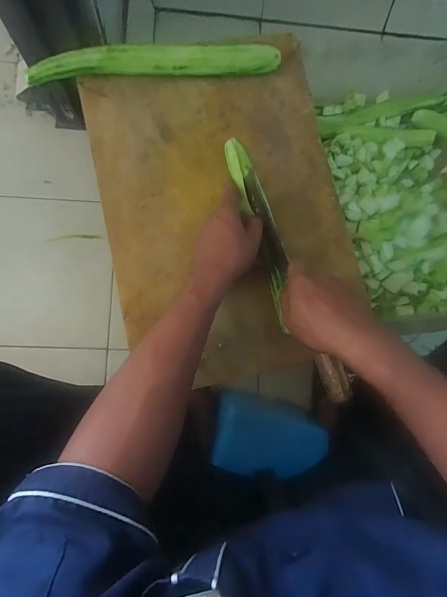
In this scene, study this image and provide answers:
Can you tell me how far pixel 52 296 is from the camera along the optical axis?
0.741m

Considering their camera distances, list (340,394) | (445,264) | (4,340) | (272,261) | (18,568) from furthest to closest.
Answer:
1. (4,340)
2. (445,264)
3. (272,261)
4. (340,394)
5. (18,568)

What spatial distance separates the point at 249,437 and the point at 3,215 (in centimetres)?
64.9

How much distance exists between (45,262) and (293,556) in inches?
27.11

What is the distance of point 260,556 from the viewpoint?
27.7 cm

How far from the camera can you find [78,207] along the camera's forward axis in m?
0.759

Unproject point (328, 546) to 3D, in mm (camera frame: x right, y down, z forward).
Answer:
(86, 203, 293)

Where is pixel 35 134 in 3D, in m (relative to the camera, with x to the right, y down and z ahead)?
(-0.393, -0.342, 0.746)

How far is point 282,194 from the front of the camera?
51.4 cm

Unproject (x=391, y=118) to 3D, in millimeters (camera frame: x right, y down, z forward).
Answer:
(304, -325, 645)

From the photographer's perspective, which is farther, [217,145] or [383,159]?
[383,159]

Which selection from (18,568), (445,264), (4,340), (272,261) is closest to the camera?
(18,568)

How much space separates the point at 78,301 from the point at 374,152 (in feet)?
2.082

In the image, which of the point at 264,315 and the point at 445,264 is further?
the point at 445,264

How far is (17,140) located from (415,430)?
85.7 centimetres

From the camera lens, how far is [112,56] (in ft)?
1.596

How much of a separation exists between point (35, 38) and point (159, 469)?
2.070 feet

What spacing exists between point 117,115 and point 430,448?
54.6cm

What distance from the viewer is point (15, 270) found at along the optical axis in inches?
28.72

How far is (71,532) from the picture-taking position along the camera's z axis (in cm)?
23.1

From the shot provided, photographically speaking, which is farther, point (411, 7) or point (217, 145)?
point (411, 7)

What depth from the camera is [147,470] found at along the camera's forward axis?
0.951 ft

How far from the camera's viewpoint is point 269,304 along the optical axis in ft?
1.568
